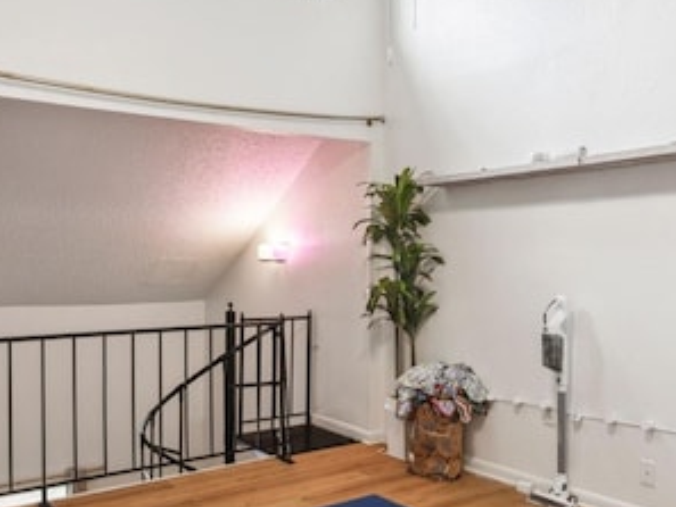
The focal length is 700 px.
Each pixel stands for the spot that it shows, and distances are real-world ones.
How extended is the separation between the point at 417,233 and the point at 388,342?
844 mm

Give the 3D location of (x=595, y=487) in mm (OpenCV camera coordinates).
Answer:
(1436, 1305, 3797)

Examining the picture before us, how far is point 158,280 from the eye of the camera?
247 inches

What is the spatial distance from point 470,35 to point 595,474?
9.24 feet

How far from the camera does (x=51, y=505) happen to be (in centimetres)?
403

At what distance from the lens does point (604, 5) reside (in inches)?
147

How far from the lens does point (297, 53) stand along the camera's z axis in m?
4.87

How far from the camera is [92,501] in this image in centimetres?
409

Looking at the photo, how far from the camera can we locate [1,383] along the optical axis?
5903 mm

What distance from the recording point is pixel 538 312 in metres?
4.09

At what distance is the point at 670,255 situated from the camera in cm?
343

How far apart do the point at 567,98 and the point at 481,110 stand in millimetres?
653

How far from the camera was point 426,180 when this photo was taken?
4.66 metres

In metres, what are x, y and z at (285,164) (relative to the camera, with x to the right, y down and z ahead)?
(-0.41, -0.72, 5.74)

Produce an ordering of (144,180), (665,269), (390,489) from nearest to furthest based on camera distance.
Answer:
(665,269), (390,489), (144,180)

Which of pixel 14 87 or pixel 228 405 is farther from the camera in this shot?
pixel 228 405

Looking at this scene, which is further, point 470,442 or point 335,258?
point 335,258

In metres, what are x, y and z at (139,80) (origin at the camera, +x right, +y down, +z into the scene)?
(-1.17, -1.03, 4.25)

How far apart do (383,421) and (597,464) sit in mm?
1804

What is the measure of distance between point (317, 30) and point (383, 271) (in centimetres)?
178

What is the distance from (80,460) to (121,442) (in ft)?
1.18

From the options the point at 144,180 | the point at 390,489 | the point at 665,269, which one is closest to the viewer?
the point at 665,269

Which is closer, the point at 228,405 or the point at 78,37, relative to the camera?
the point at 78,37
